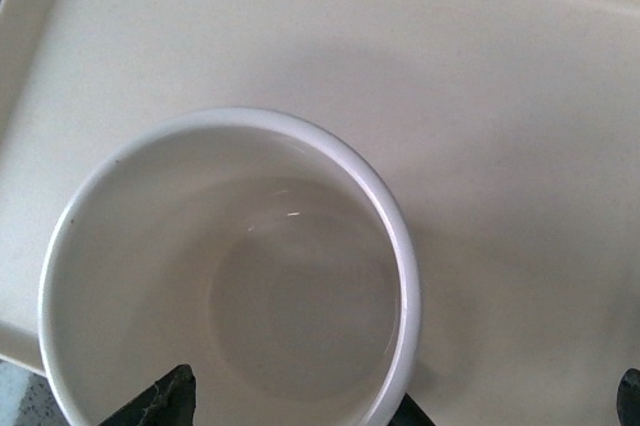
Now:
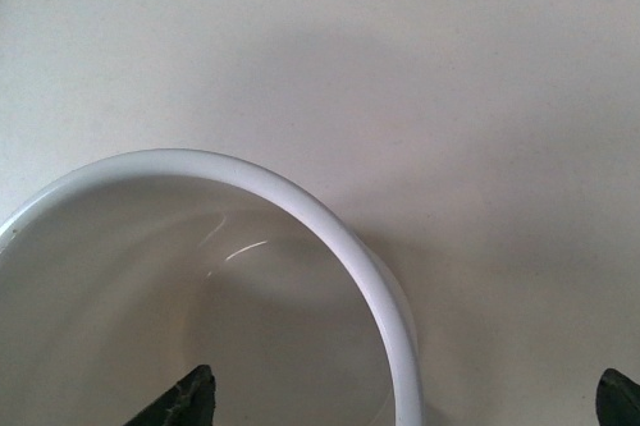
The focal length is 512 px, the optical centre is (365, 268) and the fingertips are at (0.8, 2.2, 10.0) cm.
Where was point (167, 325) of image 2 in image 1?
[199, 275]
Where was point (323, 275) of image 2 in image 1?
[335, 242]
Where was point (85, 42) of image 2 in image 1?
[143, 43]
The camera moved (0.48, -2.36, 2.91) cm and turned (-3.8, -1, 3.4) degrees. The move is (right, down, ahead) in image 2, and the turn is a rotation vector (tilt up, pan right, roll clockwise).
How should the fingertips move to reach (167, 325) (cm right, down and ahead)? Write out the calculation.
In image 1: (199, 275)
Lens distortion: small
With the camera's turn undone = (199, 275) rotated by (3.8, 1, -3.4) degrees = (208, 251)
Shift in y = 251 - 325 = -74 px
Pixels from centre = 251 - 268 = -17 px
Depth = (focal length × move down - pixels from centre × move ahead) / shift = (512 × (-2.36) - (-17) × 2.91) / (-74) = (-1208.32 - (-49.47)) / (-74) = -1158.85 / (-74) = 15.7 cm
Right of the camera = (x - centre x) × depth / focal length = (167 - 365) × 15.7 / 512 = -6.1 cm
Down from the camera = (y - centre y) × depth / focal length = (325 - 268) × 15.7 / 512 = 1.7 cm
From the fingertips = (right, down, depth) - fingertips = (-6.1, 1.7, 15.7) - (0.8, 2.2, 10.0) = (-6.9, -0.5, 5.7) cm
Between the fingers? no
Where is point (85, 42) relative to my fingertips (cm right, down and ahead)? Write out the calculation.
In image 1: (143, 43)
Lens distortion: small
With the camera's turn undone = (143, 43) rotated by (3.8, 1, -3.4) degrees = (133, 17)
Shift in x = 133 - 85 = 48 px
Pixels from centre = 133 - 365 = -232 px
Depth = (focal length × move right - pixels from centre × move ahead) / shift = (512 × 0.48 - (-232) × 2.91) / 48 = (245.76 - (-675.12)) / 48 = 920.88 / 48 = 19.2 cm
Right of the camera ≈ -10.7 cm
Down from the camera ≈ -8.6 cm
From the fingertips = (right, down, depth) - fingertips = (-10.7, -8.6, 19.2) - (0.8, 2.2, 10.0) = (-11.5, -10.8, 9.2) cm
Between the fingers? no
